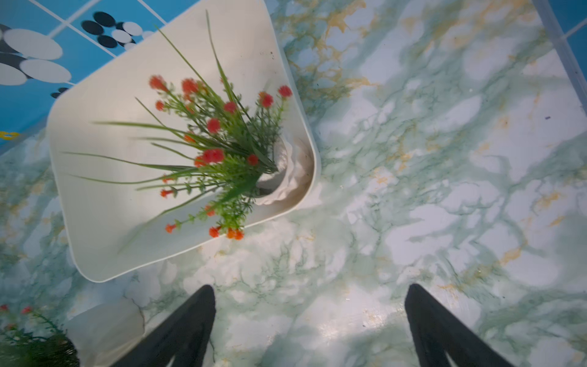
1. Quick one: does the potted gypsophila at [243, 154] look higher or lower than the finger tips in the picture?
higher
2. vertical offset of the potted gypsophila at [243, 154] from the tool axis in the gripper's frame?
up: 3.1 cm
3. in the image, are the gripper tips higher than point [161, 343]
yes
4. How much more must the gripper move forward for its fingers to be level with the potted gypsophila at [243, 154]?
around 9.6 cm
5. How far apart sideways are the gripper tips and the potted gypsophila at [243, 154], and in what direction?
left: 4.9 cm
